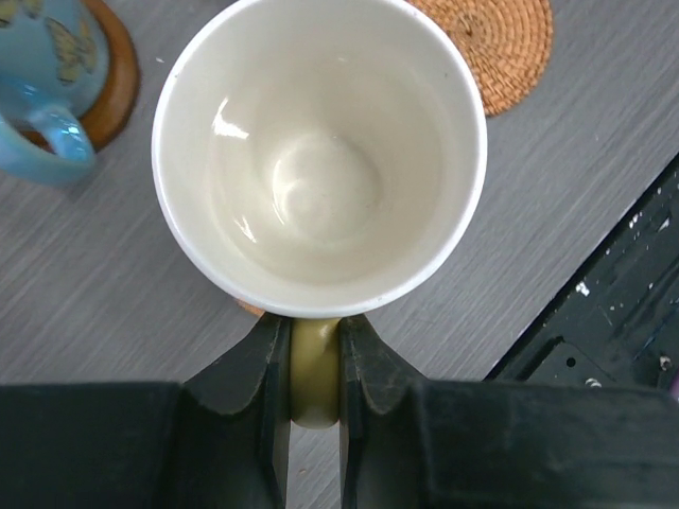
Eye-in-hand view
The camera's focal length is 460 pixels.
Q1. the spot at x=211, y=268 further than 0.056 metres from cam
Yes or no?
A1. Yes.

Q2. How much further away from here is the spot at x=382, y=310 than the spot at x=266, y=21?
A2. 0.183 metres.

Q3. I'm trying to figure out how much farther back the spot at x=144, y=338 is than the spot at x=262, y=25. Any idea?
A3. 0.171 metres.

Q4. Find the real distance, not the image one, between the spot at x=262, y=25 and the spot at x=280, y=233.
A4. 0.062 metres.

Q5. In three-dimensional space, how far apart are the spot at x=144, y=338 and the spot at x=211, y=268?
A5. 0.201 metres.

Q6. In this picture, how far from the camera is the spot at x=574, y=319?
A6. 0.300 metres.

